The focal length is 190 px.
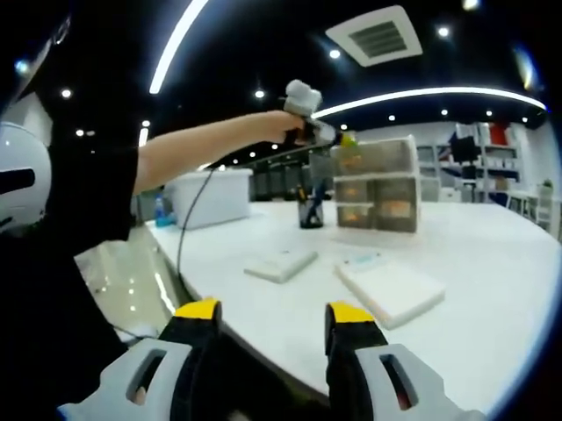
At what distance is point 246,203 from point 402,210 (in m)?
0.72

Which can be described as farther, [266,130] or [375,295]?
[266,130]

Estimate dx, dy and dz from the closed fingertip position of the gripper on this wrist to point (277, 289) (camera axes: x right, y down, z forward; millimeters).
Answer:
(-10, 42, 107)

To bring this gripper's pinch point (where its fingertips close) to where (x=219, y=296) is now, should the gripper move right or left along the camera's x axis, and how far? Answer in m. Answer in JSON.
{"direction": "left", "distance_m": 0.086}

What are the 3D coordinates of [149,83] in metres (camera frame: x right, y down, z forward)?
(-1.956, -2.069, 1.823)

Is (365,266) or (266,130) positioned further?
(266,130)

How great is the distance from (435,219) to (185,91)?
11.866ft

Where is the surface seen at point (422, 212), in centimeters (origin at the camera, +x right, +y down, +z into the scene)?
(56.6, -1.6, 55.3)

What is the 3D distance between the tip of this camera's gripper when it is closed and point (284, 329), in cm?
6.1

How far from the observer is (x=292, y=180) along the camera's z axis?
5.75 metres

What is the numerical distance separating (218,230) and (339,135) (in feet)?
1.79

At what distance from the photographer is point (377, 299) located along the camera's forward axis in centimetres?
15.3

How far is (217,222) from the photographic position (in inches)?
32.67

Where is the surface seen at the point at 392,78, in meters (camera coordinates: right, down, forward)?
(2.073, -2.450, 2.103)

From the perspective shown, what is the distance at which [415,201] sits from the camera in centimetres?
33.1

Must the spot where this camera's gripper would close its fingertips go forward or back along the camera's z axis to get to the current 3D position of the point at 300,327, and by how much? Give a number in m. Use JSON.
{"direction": "forward", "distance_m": 0.028}

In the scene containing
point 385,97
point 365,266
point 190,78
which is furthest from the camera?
point 385,97

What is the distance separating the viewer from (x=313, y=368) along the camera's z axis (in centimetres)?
10.4

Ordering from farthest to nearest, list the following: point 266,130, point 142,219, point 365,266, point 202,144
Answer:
point 142,219
point 266,130
point 202,144
point 365,266

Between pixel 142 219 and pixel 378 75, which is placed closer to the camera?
pixel 378 75

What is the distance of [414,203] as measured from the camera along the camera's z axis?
33.5 centimetres

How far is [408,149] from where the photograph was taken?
31.5 cm

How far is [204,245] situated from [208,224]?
12.86 inches

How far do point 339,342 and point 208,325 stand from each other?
62mm

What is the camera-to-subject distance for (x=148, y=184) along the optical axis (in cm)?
28.9

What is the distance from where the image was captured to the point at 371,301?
157mm

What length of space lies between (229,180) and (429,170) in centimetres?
498.0
